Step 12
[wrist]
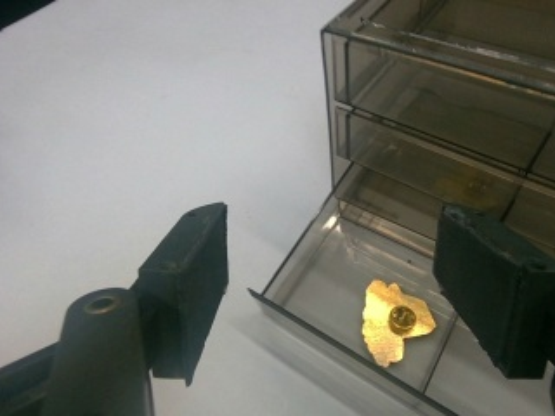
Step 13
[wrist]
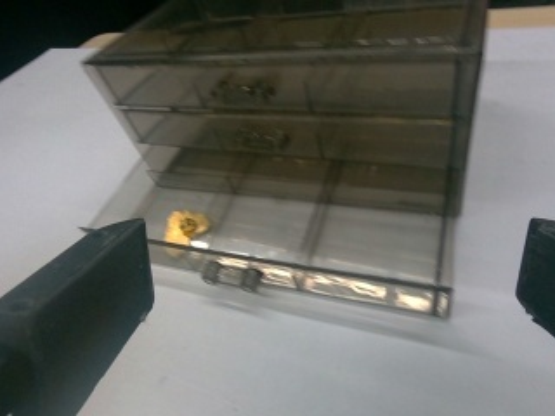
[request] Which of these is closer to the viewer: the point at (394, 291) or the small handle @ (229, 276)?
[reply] point at (394, 291)
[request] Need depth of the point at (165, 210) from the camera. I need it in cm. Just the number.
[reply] 28.7
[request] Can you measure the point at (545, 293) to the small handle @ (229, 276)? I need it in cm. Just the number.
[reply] 15.9
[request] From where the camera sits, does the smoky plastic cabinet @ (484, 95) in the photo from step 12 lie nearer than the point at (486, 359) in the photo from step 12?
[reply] yes
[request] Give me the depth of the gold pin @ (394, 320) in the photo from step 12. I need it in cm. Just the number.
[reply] 16.6
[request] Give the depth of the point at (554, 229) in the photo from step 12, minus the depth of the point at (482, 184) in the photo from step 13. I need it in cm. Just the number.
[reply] -10.2
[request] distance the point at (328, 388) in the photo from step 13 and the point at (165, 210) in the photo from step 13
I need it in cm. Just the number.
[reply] 17.7
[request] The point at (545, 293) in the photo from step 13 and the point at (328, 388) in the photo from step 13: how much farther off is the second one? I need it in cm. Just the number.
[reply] 9.7
